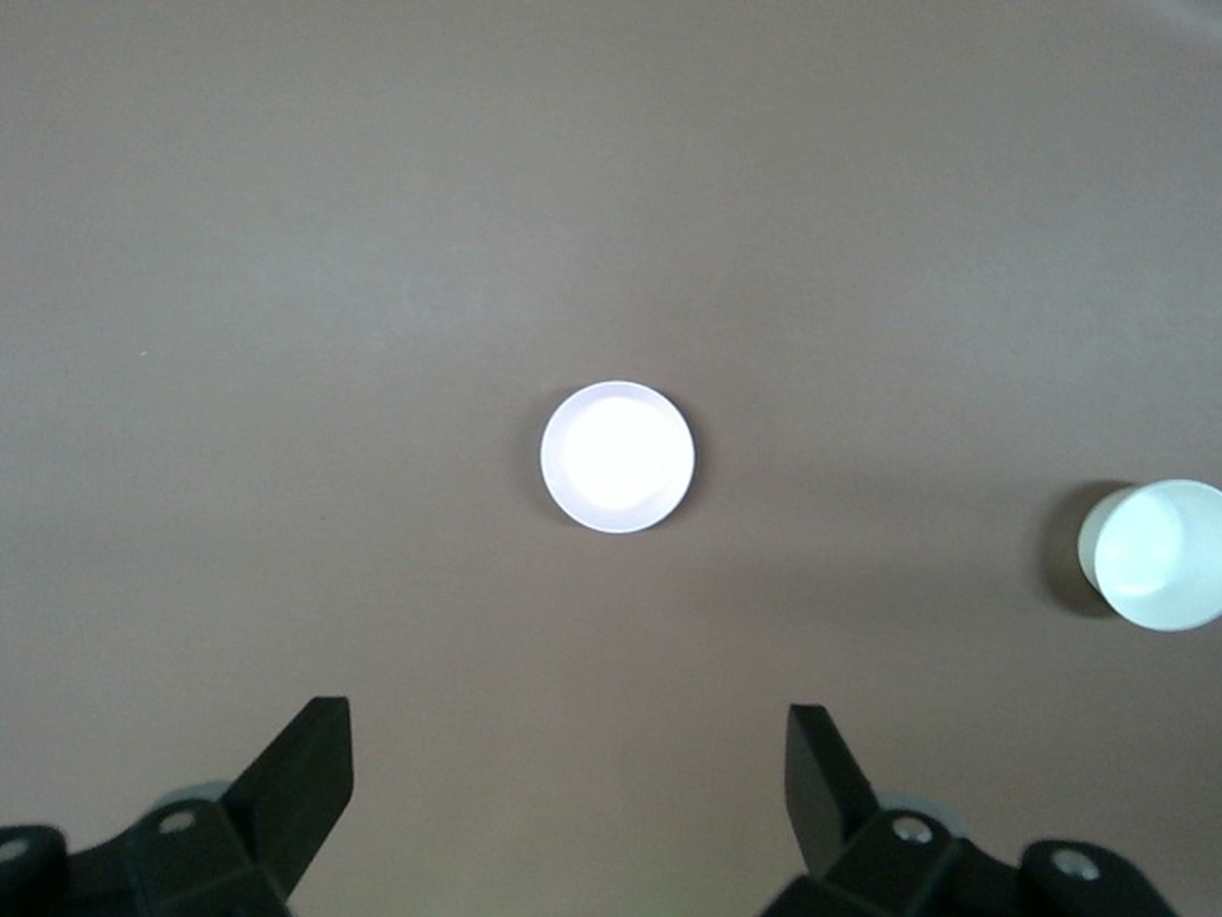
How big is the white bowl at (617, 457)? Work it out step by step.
Actual size ≈ 12.5 cm
Opposite edges: (541, 456), (694, 456)
Size in pixels = 694 - 541 = 153 px
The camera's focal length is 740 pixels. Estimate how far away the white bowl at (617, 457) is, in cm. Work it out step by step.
Depth = focal length * actual size / size in pixels = 740 * 12.5 / 153 = 60.5 cm
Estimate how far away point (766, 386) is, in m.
0.613
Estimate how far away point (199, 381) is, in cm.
62.7
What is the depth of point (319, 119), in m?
0.599
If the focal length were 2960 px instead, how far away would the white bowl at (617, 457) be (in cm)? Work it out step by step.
Depth = focal length * actual size / size in pixels = 2960 * 12.5 / 153 = 241.8 cm
